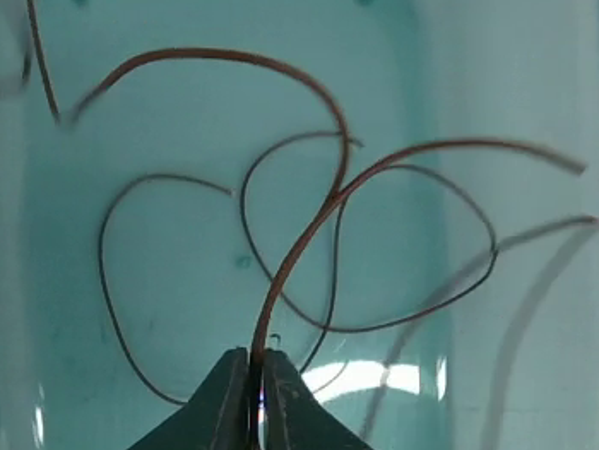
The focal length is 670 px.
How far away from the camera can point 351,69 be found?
0.322 m

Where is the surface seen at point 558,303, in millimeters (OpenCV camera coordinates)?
(127, 39, 335)

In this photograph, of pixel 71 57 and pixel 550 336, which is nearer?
pixel 71 57

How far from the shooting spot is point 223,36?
31.2cm

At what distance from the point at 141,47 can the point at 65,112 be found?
4.4 cm

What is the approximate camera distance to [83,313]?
288mm

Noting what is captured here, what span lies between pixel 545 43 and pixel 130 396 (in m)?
0.261

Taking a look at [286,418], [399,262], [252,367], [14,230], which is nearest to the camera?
[286,418]

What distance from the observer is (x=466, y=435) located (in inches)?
12.52

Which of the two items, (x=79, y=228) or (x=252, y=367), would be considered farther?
(x=79, y=228)

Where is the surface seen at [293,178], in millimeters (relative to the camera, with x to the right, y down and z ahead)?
(-3, -21, 312)

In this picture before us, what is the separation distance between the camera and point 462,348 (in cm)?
32.1

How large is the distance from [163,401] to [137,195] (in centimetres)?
9.2

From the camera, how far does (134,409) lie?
0.288 m

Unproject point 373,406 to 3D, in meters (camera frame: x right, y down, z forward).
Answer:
(0.034, 0.084, 0.309)

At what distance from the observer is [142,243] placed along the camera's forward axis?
0.297 m

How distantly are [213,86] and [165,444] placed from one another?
24.0cm

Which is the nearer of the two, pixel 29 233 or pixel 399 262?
pixel 29 233

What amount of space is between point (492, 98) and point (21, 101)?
8.59 inches

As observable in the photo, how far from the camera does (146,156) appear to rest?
30.1cm

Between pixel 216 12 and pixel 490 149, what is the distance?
145 mm

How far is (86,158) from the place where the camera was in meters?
0.295

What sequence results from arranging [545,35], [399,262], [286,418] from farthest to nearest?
[545,35], [399,262], [286,418]
